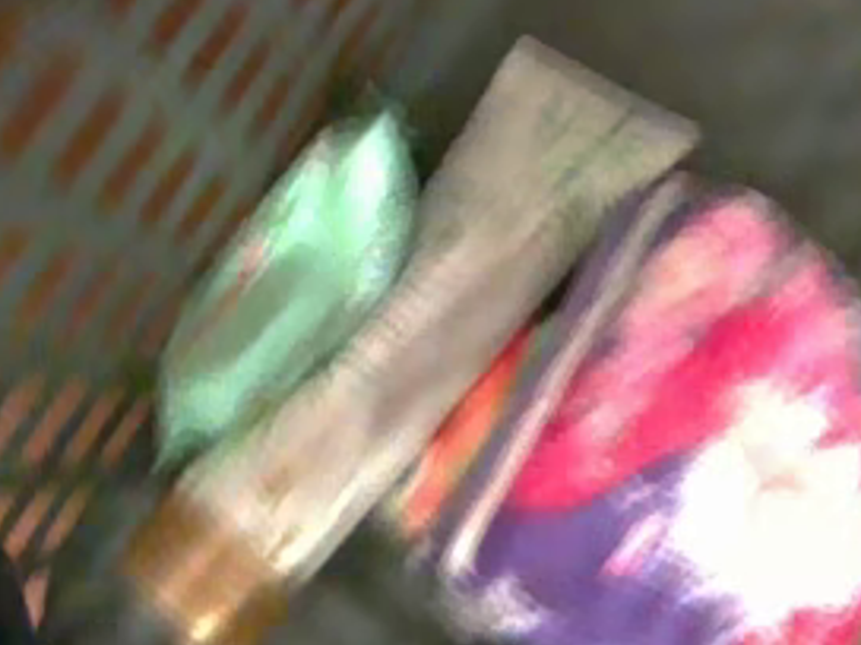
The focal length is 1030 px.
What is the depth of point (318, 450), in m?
0.291
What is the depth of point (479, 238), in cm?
32.1
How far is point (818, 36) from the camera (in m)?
0.373
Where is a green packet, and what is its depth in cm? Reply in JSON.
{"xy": [305, 270], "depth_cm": 30.5}
